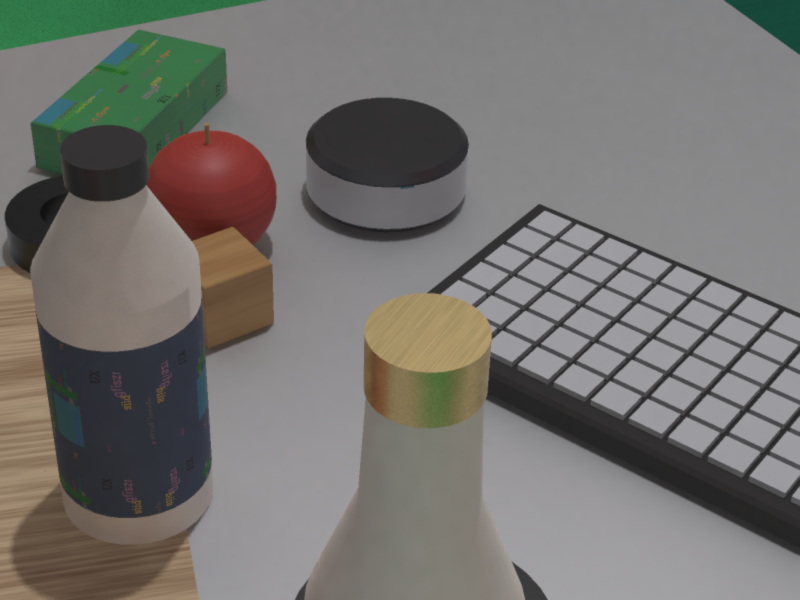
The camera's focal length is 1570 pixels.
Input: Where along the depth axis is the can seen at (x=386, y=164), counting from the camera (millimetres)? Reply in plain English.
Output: From the viewpoint of this photo, the can seen at (x=386, y=164) is 791 millimetres away.
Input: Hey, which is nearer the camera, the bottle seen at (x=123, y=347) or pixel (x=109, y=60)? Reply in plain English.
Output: In the depth comparison of the bottle seen at (x=123, y=347) and pixel (x=109, y=60), the closer one is the bottle seen at (x=123, y=347).
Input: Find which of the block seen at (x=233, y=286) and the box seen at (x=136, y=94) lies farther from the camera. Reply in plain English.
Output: For the block seen at (x=233, y=286) versus the box seen at (x=136, y=94), the deeper object is the box.
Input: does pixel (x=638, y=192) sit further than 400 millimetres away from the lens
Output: Yep.
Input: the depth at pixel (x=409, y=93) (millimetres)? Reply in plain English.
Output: Looking through the camera, pixel (x=409, y=93) is about 919 millimetres away.
